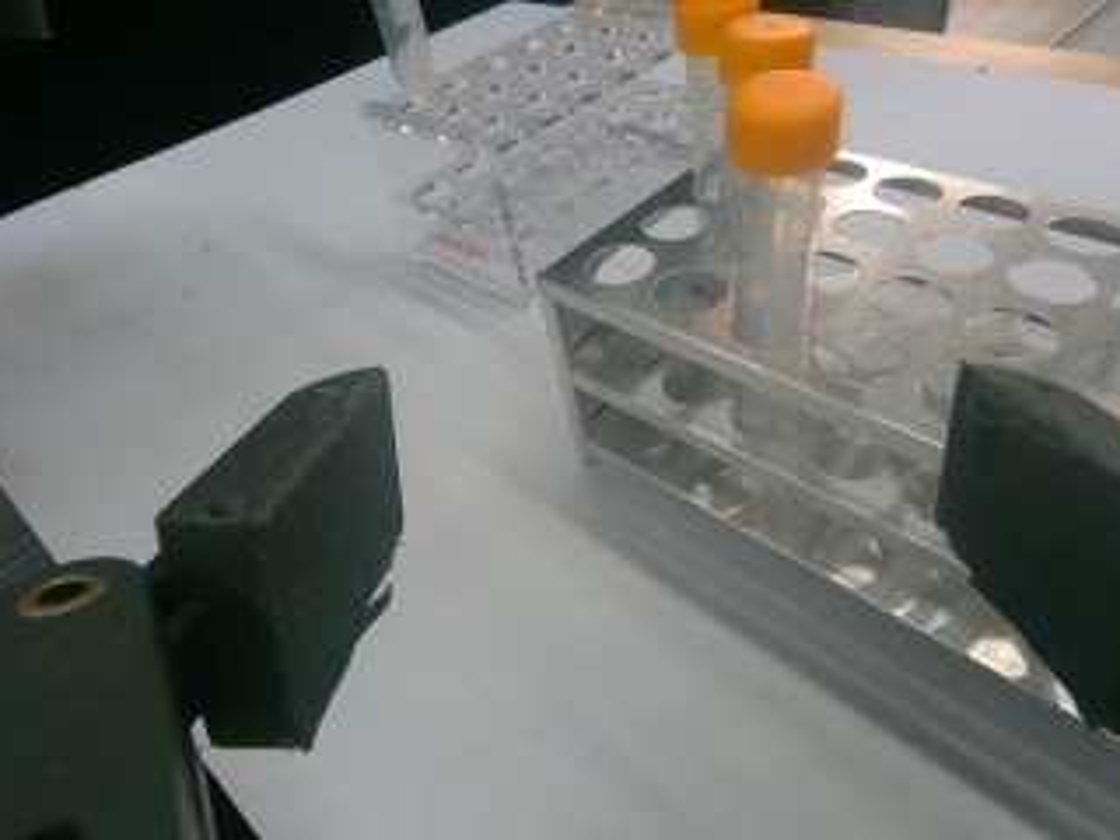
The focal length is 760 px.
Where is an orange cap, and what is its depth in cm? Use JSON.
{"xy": [782, 113], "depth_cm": 13.1}
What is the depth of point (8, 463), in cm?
29.1
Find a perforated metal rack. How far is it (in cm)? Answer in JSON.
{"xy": [967, 271], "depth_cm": 18.1}
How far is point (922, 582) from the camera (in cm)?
18.9
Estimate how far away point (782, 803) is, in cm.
17.3
